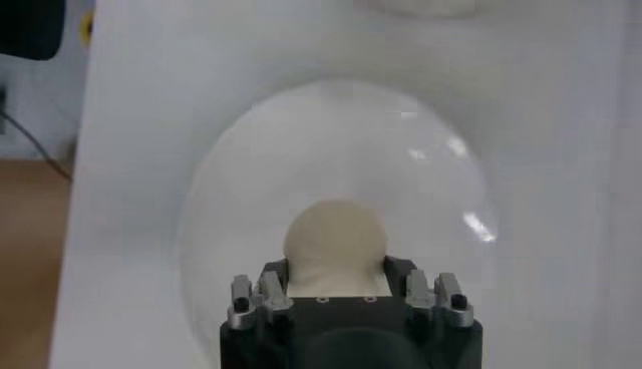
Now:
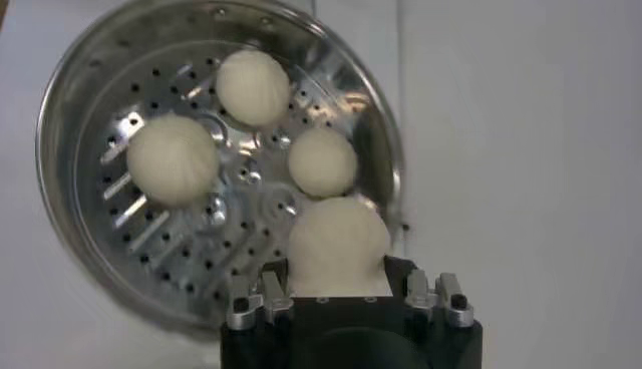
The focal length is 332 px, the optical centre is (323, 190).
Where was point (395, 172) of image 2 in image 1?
out of view
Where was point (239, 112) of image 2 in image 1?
out of view
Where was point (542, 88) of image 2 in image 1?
out of view
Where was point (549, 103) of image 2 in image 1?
out of view
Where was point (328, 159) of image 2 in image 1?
out of view
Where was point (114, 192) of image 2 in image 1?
out of view
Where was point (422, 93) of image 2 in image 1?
out of view
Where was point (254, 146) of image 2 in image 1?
out of view
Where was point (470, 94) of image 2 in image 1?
out of view
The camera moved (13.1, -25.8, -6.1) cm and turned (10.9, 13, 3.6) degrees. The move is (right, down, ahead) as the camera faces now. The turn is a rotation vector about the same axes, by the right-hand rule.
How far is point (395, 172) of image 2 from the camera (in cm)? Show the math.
Same point in image 1: out of view, so can't triangulate
Depth ≈ 33.9 cm
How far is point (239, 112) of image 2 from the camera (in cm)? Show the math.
Same point in image 1: out of view, so can't triangulate
Depth ≈ 32.8 cm
